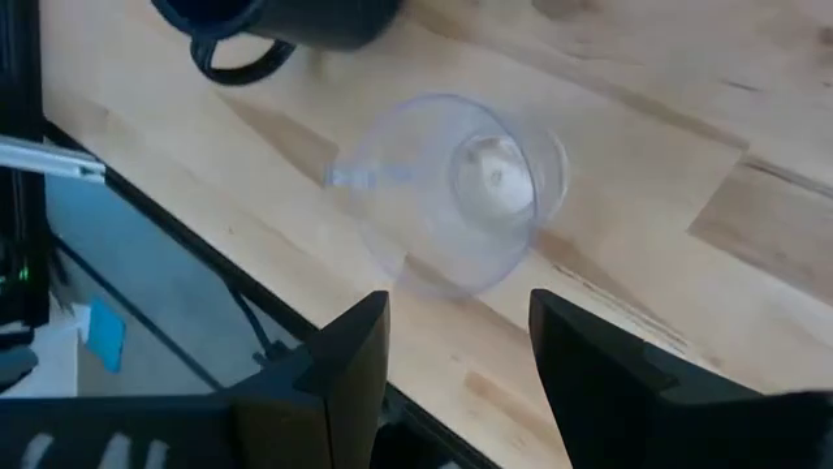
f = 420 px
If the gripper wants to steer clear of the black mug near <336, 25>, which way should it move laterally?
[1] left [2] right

[2]

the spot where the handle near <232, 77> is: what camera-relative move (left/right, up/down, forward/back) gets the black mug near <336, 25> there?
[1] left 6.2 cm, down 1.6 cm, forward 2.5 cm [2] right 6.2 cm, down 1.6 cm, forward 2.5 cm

[1]

